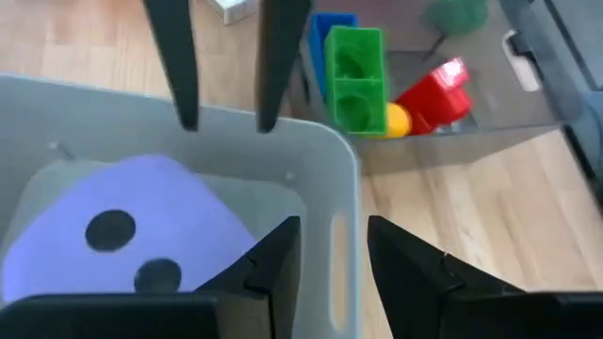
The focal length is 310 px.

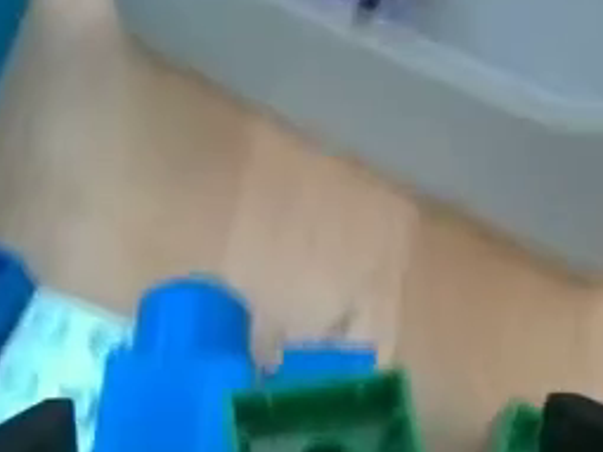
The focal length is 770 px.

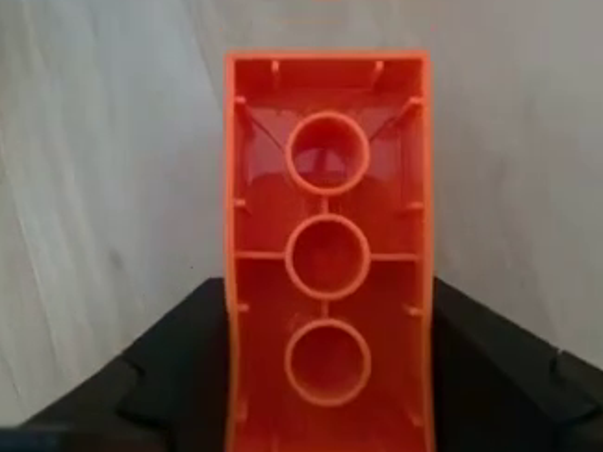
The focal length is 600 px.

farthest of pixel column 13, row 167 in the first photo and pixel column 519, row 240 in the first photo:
Pixel column 519, row 240 in the first photo.
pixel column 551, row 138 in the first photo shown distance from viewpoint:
0.31 m.
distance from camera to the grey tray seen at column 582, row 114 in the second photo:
0.15 m.
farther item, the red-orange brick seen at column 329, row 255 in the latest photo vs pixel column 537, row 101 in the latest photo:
Pixel column 537, row 101 in the latest photo.
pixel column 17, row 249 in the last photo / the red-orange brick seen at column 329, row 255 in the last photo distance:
0.07 m.
